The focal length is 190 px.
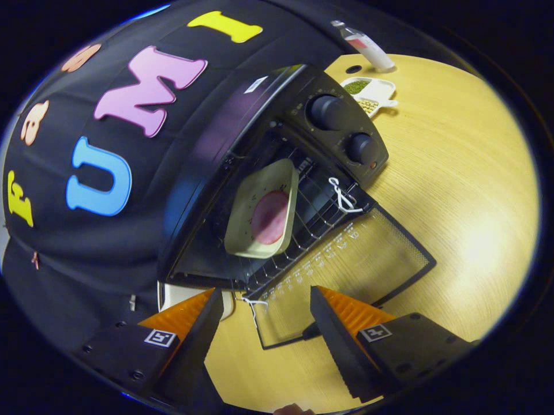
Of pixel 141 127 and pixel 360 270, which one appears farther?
pixel 141 127

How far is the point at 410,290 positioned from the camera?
153 mm

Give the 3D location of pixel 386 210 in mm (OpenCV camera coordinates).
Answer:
(143, 3, 216)

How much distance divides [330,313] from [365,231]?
0.533 ft

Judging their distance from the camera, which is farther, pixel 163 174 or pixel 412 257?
pixel 163 174

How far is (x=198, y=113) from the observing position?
513 mm

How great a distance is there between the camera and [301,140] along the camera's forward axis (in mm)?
155

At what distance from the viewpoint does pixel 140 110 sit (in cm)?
41.8

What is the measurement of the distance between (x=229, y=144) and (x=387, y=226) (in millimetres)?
207

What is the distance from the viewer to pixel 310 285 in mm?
259

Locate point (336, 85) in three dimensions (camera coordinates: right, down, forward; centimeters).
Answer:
(5.4, -12.3, 12.6)

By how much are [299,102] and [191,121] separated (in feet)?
1.781

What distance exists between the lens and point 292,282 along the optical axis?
0.933 feet

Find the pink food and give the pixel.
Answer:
(270,218)

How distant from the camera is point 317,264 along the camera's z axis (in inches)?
10.46

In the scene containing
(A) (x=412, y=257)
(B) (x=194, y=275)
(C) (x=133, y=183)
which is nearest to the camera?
(A) (x=412, y=257)

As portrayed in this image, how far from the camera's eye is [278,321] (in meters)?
0.268

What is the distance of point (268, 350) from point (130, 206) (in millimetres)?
704
